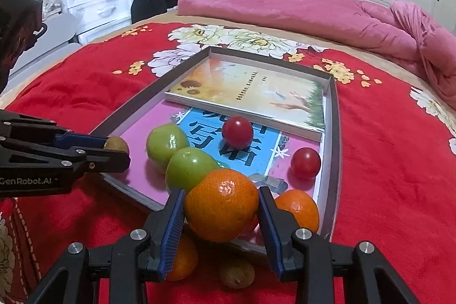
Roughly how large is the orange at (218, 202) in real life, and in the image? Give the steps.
Real span ≈ 3.2 cm
Opposite edges: (199, 183), (244, 228)
Apparent span = √((244 - 199)² + (228 - 183)²) = 64 px
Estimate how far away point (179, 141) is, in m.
0.178
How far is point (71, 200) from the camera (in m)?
0.162
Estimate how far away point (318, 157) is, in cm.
18.1
